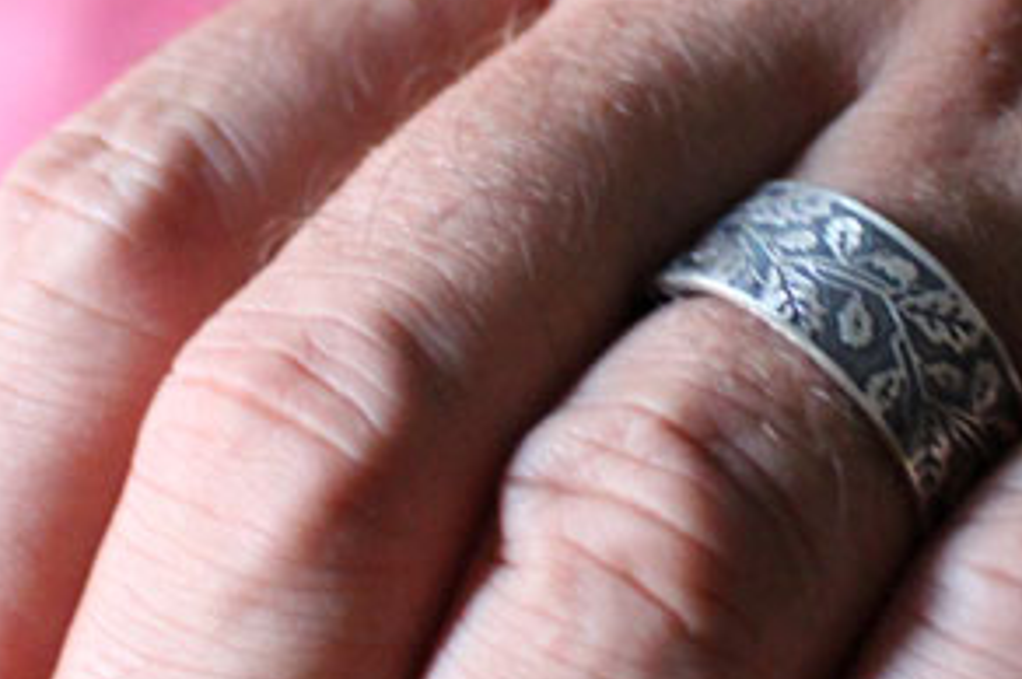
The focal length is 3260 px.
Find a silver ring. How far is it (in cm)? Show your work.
Position in the image: (869, 327)
Edge pixels: (733, 208), (1009, 446)
Size in pixels = √((1009 - 733)² + (446 - 208)²) = 364 px
Actual size ≈ 2.0 cm
Distance from the camera = focal length · actual size / size in pixels = 3260 · 2.0 / 364 = 17.9 cm
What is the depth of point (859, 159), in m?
0.19
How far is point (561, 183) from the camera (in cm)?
18.0
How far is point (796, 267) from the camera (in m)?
0.18
